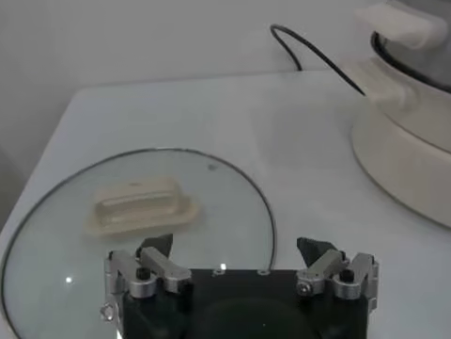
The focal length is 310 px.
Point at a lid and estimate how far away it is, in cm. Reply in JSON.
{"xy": [52, 292], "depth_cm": 28.9}
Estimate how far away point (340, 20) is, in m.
0.594
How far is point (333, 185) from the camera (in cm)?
39.2
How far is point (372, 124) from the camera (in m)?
0.375
